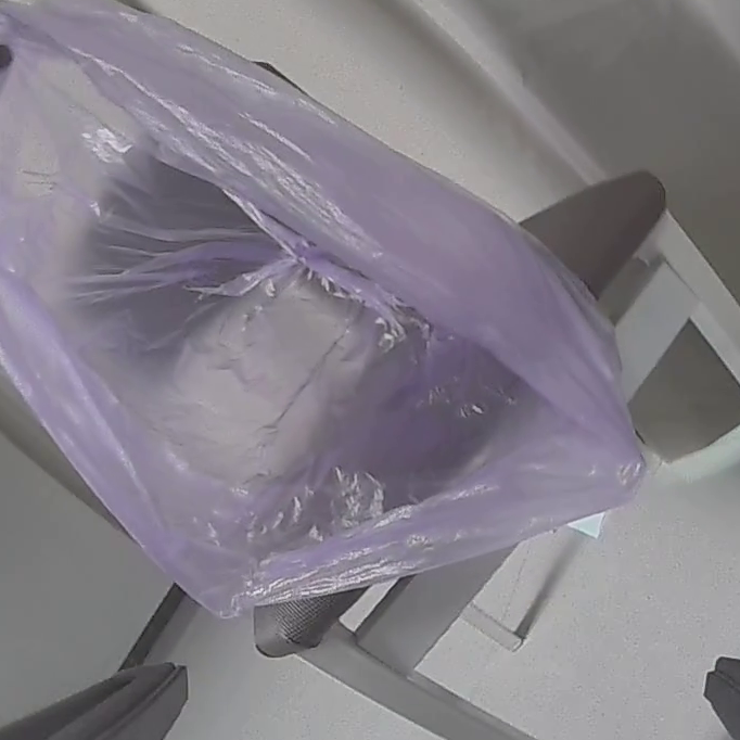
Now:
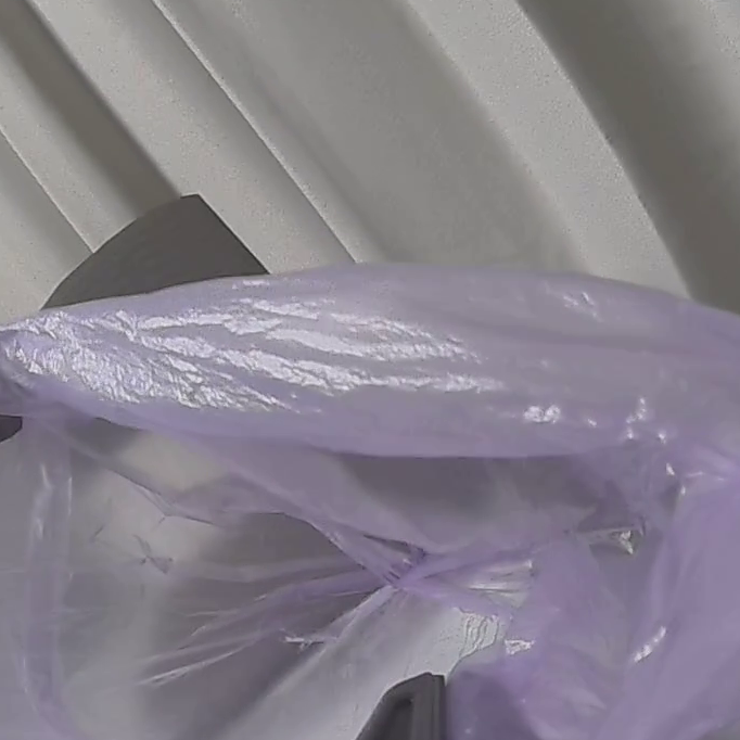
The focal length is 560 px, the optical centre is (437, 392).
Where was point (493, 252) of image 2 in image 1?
out of view
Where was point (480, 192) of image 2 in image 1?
out of view
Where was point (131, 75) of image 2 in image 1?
out of view
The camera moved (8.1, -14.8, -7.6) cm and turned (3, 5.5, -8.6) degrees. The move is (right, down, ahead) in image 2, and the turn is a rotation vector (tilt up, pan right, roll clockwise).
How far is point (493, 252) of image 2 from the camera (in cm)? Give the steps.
Match in image 1: out of view, so can't triangulate
Depth by eye ≈ 45.7 cm
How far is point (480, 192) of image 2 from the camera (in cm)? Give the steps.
Match in image 1: out of view, so can't triangulate
Depth by eye ≈ 43.9 cm
